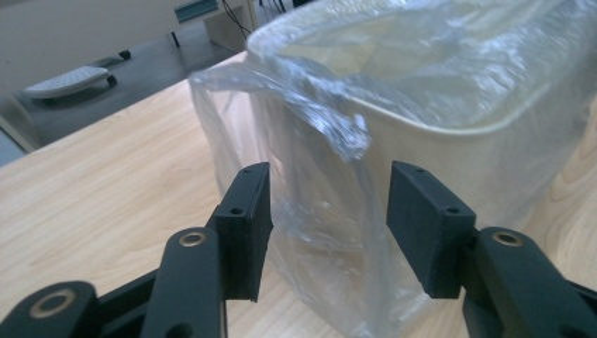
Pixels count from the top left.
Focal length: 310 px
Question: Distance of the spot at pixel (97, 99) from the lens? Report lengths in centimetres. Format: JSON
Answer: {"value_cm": 164.3}

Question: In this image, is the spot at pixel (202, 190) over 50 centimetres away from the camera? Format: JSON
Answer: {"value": false}

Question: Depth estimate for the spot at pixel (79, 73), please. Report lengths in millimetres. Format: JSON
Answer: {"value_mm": 1647}

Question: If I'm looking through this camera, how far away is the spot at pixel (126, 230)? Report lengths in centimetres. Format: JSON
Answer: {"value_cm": 27.7}

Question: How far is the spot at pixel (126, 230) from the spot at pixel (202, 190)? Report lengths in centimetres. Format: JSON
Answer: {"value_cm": 7.5}

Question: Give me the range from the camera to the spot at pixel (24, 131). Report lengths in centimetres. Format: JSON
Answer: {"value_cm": 128.6}

